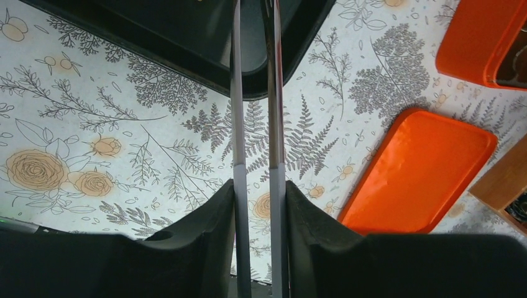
[request] In the camera's view, shifting the gripper which way, right or left, would widen the sideways gap to the orange lid near (436, 150)?
[reply] left
[request] As the wrist camera sees it, which direction, right or left, brings the gripper toward contact with the orange lid near (436, 150)?
[reply] right
